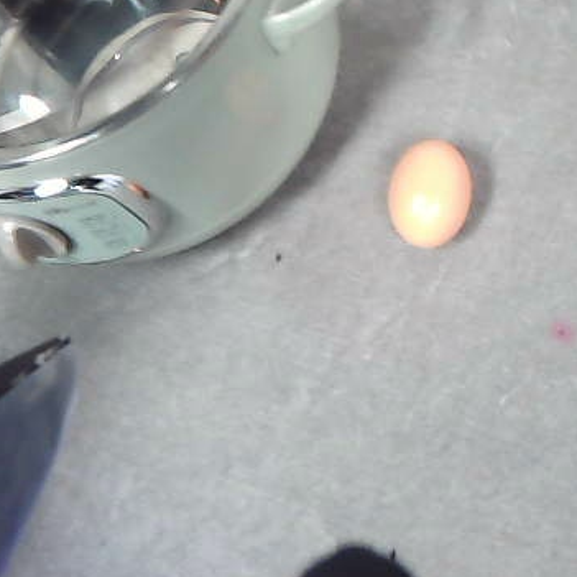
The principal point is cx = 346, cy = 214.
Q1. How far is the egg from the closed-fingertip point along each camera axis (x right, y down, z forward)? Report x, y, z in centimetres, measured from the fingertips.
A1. [4.2, -4.1, 24.0]

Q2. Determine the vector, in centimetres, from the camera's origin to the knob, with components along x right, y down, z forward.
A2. [-15.2, 1.2, 35.1]

